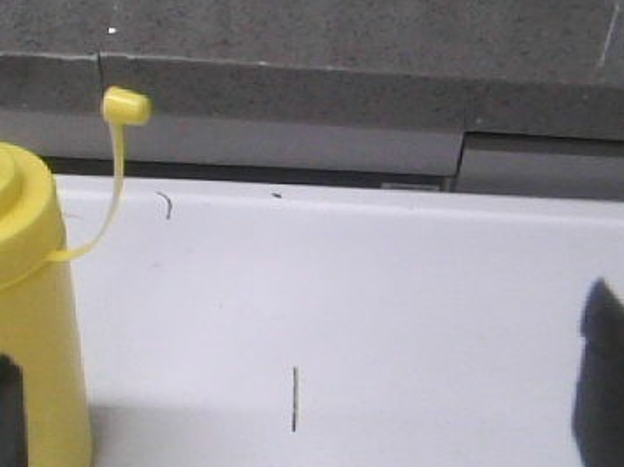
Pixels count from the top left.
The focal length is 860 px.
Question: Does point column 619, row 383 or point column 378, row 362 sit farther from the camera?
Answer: point column 378, row 362

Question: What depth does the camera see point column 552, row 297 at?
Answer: 50.2 centimetres

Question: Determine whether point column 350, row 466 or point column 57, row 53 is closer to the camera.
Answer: point column 350, row 466

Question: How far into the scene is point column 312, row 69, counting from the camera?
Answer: 49.5 centimetres

